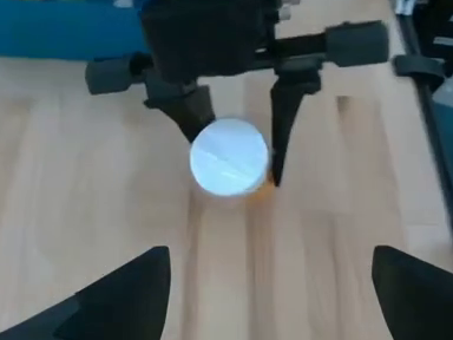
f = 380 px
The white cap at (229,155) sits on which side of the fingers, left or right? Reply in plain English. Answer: The side of the gripper that the white cap at (229,155) is on is the left.
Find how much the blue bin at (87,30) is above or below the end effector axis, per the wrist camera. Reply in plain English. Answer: The up/down offset of the blue bin at (87,30) from the tool axis, in the gripper's own frame, is 80 millimeters up.
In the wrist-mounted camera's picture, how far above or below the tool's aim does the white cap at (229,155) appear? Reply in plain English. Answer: The gripper's vertical error to the white cap at (229,155), expressed in its own frame, is 4 millimeters up.
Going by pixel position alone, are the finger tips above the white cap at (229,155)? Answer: No.
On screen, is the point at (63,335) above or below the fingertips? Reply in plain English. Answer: In the photo, the point at (63,335) is below the fingertips.
